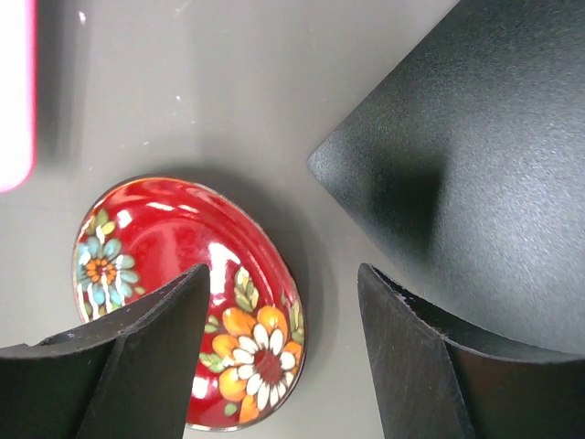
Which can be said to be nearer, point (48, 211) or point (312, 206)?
point (312, 206)

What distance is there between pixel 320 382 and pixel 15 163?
0.730 feet

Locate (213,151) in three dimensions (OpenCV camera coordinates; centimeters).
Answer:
(-4.3, -3.9, 19.7)

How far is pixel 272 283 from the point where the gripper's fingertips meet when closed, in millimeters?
42

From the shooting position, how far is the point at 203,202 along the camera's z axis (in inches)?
7.29

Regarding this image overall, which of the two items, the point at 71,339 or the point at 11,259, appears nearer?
the point at 71,339

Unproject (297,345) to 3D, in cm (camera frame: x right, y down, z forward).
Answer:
(0.3, 6.4, 18.7)

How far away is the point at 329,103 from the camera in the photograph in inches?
6.70

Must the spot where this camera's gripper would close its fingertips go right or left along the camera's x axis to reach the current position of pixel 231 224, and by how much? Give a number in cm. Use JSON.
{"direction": "left", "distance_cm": 2.7}

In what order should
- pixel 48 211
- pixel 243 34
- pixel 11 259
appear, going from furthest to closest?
pixel 11 259 > pixel 48 211 > pixel 243 34

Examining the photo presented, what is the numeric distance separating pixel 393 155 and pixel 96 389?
14.3cm

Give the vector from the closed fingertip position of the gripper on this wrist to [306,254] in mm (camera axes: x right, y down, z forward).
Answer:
(11, -3, 43)

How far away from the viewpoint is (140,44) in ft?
0.645

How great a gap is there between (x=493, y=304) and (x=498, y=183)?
0.183 ft

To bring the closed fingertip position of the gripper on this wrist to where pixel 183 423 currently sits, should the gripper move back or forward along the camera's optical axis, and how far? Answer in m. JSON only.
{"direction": "back", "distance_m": 0.038}

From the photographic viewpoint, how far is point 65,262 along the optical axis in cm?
25.7

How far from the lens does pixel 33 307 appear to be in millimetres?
282

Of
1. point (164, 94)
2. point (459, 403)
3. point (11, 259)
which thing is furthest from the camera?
point (11, 259)

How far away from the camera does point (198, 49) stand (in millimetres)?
186

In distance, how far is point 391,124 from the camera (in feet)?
0.526

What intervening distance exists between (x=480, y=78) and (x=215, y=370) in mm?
210

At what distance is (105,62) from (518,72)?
0.212 metres

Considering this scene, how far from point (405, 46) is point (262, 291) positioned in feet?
0.452

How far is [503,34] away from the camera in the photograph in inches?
5.42

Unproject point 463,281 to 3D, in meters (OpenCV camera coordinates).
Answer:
(0.080, 0.027, 0.165)

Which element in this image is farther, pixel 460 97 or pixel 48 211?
pixel 48 211

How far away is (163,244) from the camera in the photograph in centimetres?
21.2
